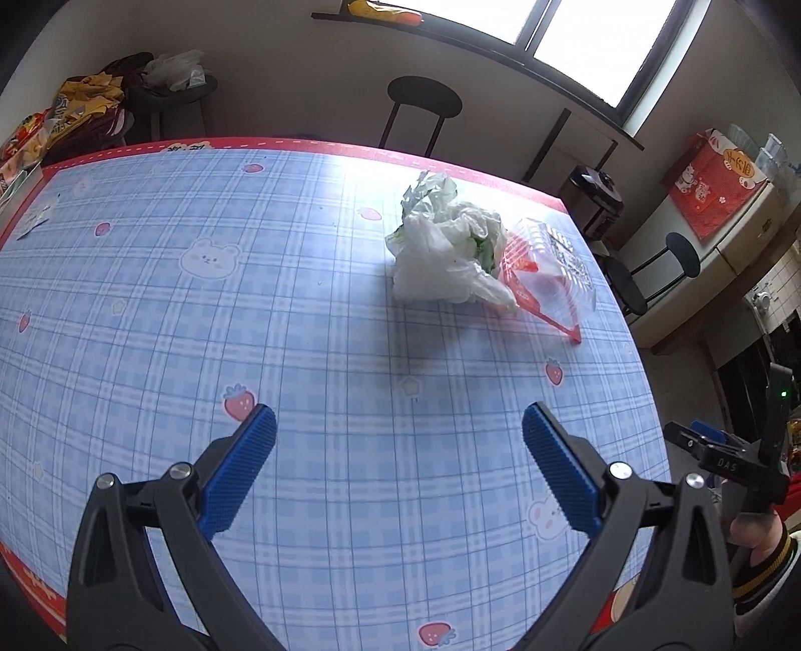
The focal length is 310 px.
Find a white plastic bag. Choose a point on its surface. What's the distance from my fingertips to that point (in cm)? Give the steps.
Where the fingertips would meet: pixel (400, 402), depth ≈ 13.1 cm
White plastic bag: pixel (446, 247), depth ≈ 23.1 cm
Forward = object depth - fingertip depth = 23.1 - 13.1 = 10.0 cm
Right of the fingertips ≈ 3.5 cm
Down from the fingertips ≈ -9.2 cm
Straight-line distance = √(forward² + right² + down²) = √(10.0² + 3.5² + (-9.2)²) = 14.0 cm
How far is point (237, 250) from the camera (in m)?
0.272
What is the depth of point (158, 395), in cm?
18.0
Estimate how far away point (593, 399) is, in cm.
29.3
